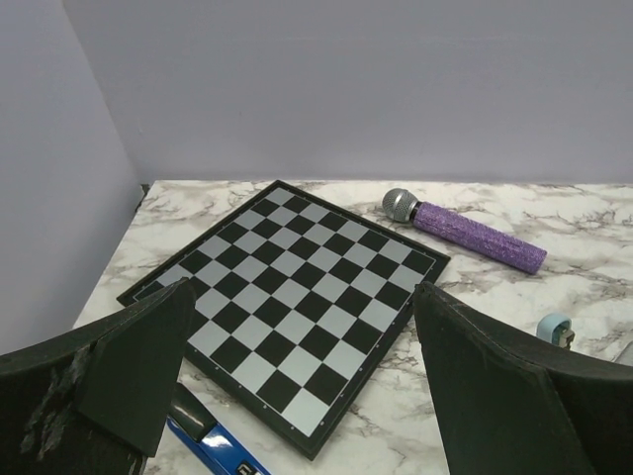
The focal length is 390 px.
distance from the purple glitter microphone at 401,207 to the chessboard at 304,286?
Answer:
about 200mm
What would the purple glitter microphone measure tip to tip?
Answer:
about 237mm
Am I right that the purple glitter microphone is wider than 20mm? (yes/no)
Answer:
yes
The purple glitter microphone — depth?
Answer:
about 588mm
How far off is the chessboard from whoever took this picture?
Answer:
about 502mm
